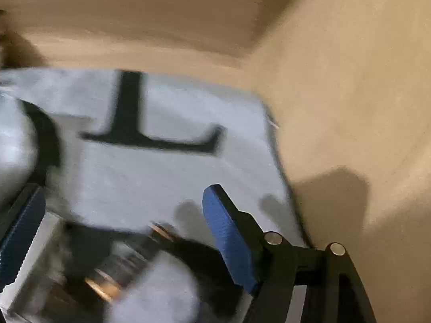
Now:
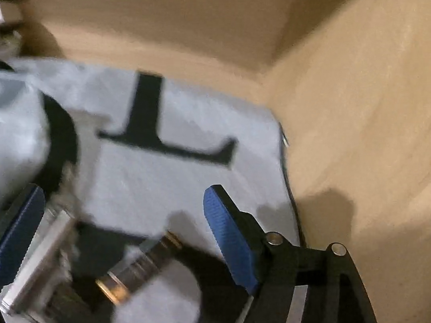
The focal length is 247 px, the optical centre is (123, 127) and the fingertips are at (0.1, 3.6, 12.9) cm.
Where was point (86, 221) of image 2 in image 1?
[75, 222]
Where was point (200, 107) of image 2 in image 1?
[183, 99]
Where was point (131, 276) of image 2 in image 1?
[123, 274]
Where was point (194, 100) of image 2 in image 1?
[177, 93]
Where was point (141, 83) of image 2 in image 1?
[123, 81]
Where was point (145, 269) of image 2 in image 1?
[136, 265]
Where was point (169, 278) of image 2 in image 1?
[161, 272]
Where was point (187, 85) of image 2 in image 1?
[169, 79]
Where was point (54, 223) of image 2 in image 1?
[42, 225]
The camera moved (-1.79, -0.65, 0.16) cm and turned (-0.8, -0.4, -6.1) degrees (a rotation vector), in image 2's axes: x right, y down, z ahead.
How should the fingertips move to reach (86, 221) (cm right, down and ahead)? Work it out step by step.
In image 1: (75, 222)
Lens distortion: too large to triangulate
Depth by eye ≈ 20.6 cm
Right of the camera ≈ -3.2 cm
Down from the camera ≈ 8.4 cm
Offset = (right, down, depth) - fingertips = (-3.2, 8.4, 20.6) - (0.1, 3.6, 12.9) = (-3.3, 4.8, 7.7) cm
Between the fingers? no
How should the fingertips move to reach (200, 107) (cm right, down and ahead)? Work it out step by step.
In image 1: (183, 99)
Lens distortion: too large to triangulate
Depth by eye ≈ 32.4 cm
Right of the camera ≈ 10.6 cm
Down from the camera ≈ -2.6 cm
Offset = (right, down, depth) - fingertips = (10.6, -2.6, 32.4) - (0.1, 3.6, 12.9) = (10.5, -6.2, 19.5) cm
Between the fingers? no
